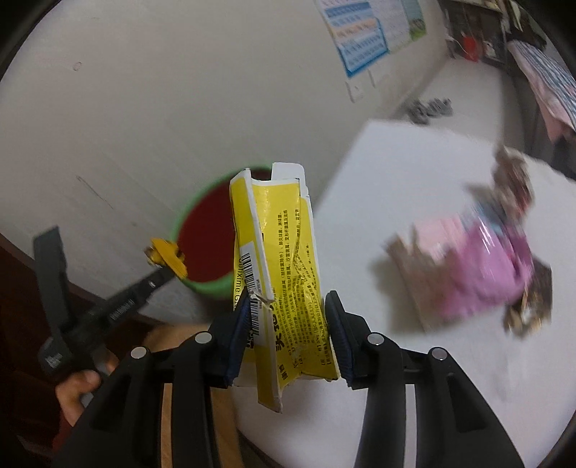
> What is the depth value of the spot at (401, 241)? Reply in plain English.
The spot at (401, 241) sits about 20.7 centimeters away.
> Depth reading at the spot at (437, 401)? Reply in plain English.
It's 4.2 centimeters away.
> Could you work out the distance between the spot at (437, 401) and the spot at (238, 166)? Reply in plain English.
About 57.0 centimeters.
> How far is the spot at (172, 255) from where the picture was taken? Reply in plain English.
Looks like 22.2 centimeters.
